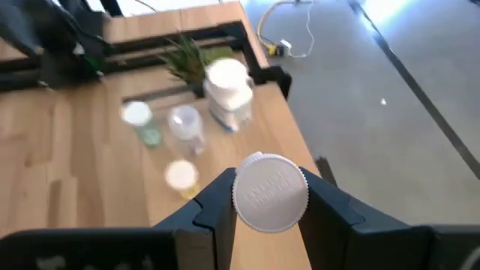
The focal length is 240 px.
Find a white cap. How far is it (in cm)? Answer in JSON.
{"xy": [271, 190], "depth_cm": 8.3}
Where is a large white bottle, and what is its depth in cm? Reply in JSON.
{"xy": [228, 89], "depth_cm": 24.1}
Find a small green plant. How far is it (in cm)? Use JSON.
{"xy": [187, 55], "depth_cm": 42.4}
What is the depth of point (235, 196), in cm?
8.3
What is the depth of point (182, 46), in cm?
43.2
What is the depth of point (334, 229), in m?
0.07
